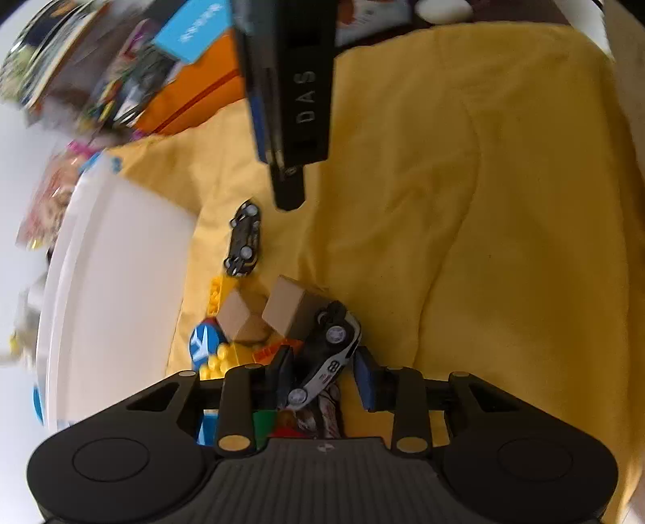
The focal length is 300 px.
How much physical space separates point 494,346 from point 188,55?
0.377m

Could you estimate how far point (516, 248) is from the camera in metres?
0.121

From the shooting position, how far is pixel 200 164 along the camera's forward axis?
1.061 ft

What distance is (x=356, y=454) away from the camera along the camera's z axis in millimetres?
59

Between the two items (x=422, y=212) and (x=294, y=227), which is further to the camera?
(x=294, y=227)

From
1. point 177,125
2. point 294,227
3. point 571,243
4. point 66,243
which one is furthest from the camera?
point 177,125

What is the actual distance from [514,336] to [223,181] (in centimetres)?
27.8

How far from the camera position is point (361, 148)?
0.189 metres

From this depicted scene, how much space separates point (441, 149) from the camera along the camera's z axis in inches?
6.08

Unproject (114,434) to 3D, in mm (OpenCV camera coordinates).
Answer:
(-50, 36, 53)

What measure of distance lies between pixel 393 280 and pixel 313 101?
102 mm

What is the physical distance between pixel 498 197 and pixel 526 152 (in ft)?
0.112

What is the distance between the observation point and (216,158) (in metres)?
0.301

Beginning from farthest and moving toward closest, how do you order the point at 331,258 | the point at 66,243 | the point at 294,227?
1. the point at 66,243
2. the point at 294,227
3. the point at 331,258

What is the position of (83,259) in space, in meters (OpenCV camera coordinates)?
(-0.191, -0.022, 0.183)

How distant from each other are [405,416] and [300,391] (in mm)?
70

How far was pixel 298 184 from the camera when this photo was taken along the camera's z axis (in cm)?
14.3

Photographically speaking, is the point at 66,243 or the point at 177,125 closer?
the point at 66,243

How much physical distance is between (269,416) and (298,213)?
13.7 cm

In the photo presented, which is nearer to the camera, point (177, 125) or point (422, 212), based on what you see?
point (422, 212)

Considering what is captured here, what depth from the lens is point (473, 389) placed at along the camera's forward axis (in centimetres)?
8.2

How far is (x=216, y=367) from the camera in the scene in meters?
0.178

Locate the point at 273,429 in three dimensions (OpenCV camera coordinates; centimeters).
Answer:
(-2.8, 8.0, 15.6)
